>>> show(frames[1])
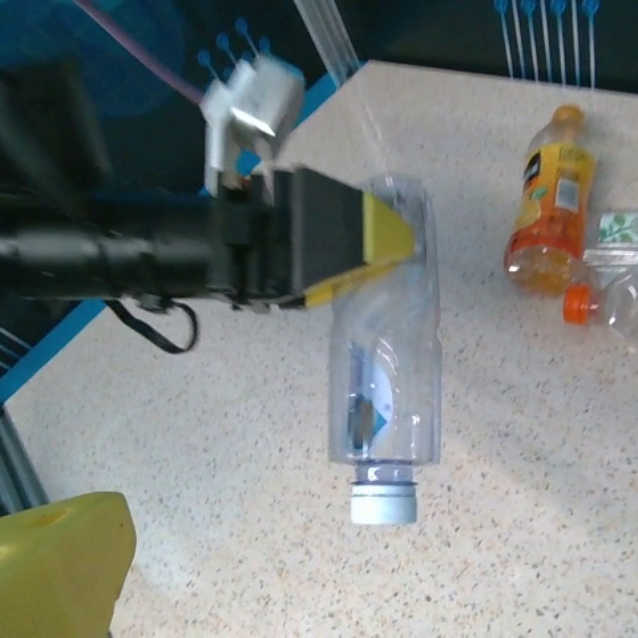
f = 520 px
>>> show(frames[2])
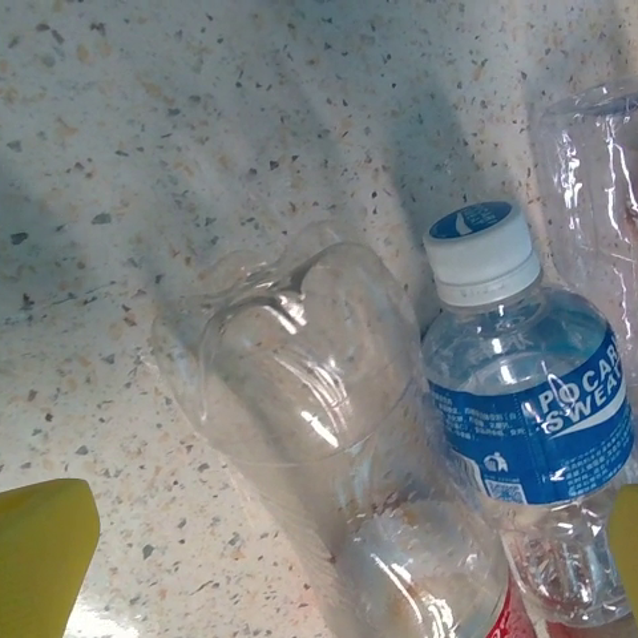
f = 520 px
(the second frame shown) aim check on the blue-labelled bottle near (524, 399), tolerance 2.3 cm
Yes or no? No
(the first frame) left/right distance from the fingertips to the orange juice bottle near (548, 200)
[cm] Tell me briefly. Looks like 13.3 cm right.
